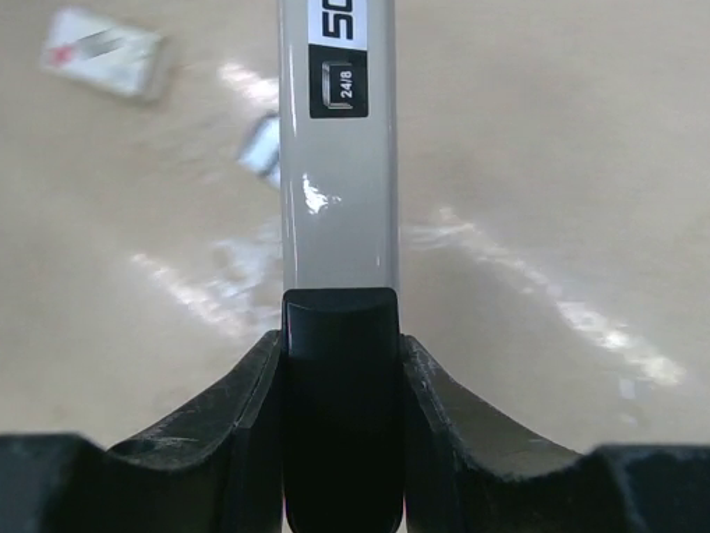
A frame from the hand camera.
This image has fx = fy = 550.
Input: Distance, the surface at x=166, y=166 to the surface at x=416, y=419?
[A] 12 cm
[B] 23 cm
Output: [B] 23 cm
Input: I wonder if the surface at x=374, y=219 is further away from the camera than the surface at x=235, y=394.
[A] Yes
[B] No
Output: [A] Yes
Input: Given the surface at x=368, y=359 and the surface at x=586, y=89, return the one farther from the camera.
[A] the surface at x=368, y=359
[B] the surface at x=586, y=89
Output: [B] the surface at x=586, y=89
